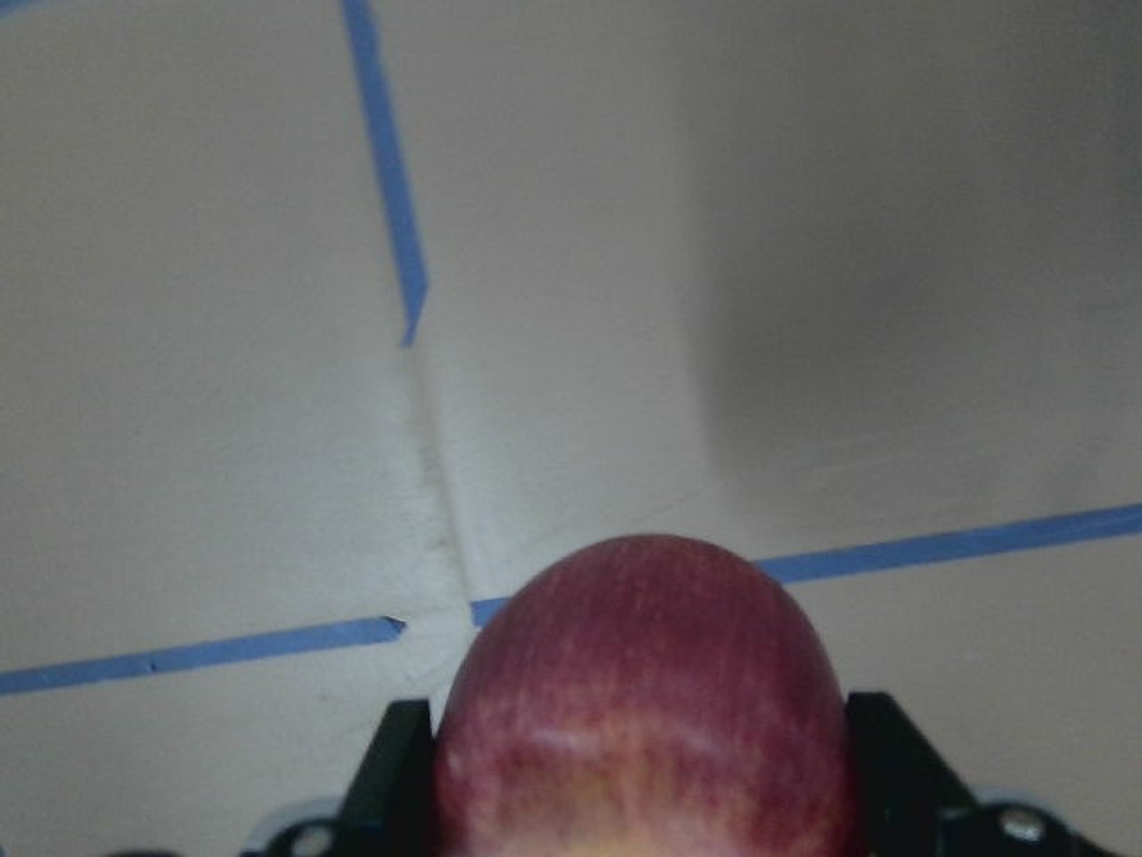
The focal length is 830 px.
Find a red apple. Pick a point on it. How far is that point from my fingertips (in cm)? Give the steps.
Where the fingertips would meet: at (635, 727), depth ~ 16.0 cm
Red apple: at (645, 706), depth ~ 11.9 cm
Ahead = object depth - fingertip depth = 11.9 - 16.0 = -4.1 cm
Right of the fingertips ~ -0.2 cm
Down from the fingertips ~ -1.8 cm
Total distance = sqrt(ahead**2 + right**2 + down**2) = sqrt((-4.1)**2 + (-0.2)**2 + (-1.8)**2) = 4.5 cm
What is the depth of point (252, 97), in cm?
27.0
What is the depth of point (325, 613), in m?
0.31
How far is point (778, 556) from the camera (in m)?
0.28
